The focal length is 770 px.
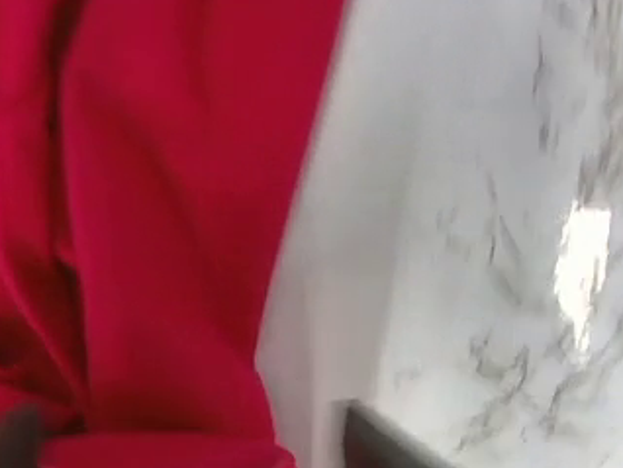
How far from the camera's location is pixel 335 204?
184 millimetres

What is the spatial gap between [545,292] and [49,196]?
12.0cm

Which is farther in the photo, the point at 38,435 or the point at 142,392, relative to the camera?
the point at 142,392

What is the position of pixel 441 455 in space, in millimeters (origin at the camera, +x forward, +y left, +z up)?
(191, -32, -55)

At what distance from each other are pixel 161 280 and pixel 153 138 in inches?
1.33

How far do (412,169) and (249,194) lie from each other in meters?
0.037

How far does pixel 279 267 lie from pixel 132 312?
3.8cm

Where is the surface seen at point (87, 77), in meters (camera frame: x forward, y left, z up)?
(0.176, 0.052, 0.036)

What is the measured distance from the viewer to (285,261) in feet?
0.620

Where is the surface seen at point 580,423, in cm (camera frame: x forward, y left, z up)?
(18.3, -6.2, -4.4)

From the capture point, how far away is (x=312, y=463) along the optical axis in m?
0.199

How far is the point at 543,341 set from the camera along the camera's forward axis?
18.1cm

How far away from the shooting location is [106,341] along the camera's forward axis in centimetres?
18.1

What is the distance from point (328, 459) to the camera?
197 millimetres

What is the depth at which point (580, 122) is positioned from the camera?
17.1cm

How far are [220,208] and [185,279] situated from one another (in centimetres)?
1.9

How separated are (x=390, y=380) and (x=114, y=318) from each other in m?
0.069

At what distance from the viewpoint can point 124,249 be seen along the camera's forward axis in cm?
18.0

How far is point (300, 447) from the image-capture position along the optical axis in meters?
0.198

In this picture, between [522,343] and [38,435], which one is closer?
[38,435]

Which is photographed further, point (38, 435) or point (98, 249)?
point (98, 249)
